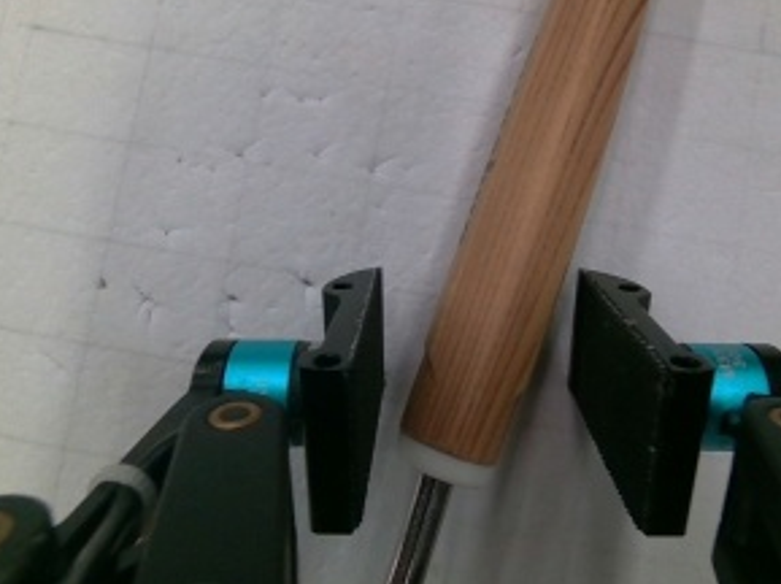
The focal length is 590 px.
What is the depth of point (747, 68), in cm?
11.3
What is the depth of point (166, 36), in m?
0.113
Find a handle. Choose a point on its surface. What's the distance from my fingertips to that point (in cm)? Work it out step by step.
Where the fingertips would meet: at (474, 331), depth ≈ 11.4 cm
Handle: at (528, 223), depth ≈ 9.1 cm
Ahead = object depth − fingertip depth = 9.1 − 11.4 = -2.3 cm
Right of the fingertips ≈ 0.6 cm
Down from the fingertips ≈ -1.8 cm
Straight-line distance = √(ahead² + right² + down²) = √((-2.3)² + 0.6² + (-1.8)²) = 3.0 cm
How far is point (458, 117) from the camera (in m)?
0.112
